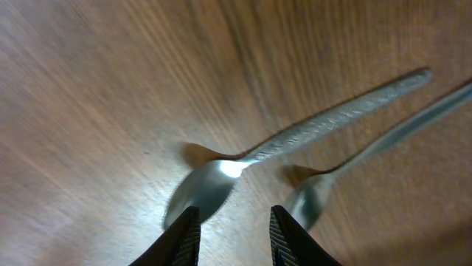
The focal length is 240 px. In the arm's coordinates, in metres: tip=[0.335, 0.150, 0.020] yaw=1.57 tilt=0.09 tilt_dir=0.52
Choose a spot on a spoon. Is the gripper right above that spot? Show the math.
Spoon: at (202, 192)
Going straight down, the gripper lands at: (232, 171)
Error right in the picture ≈ -0.015 m
Error up in the picture ≈ -0.010 m
Picture right, in the arm's axes = (cos(yaw), sin(yaw)) = (cos(1.57), sin(1.57)) = (0.001, 1.000)
Picture up, in the arm's axes = (-sin(yaw), cos(yaw)) = (-1.000, 0.001)
Move = error right * picture right + error up * picture up = -0.015 * (0.001, 1.000) + (-0.010) * (-1.000, 0.001) = (0.010, -0.015) m
Goal = tip + move = (0.335, 0.150) + (0.010, -0.015) = (0.345, 0.135) m
Distance to move = sqrt(0.010^2 + (-0.015)^2) = 0.018 m
Lined up (within 0.02 m)? 0.018 < 0.02, so yes
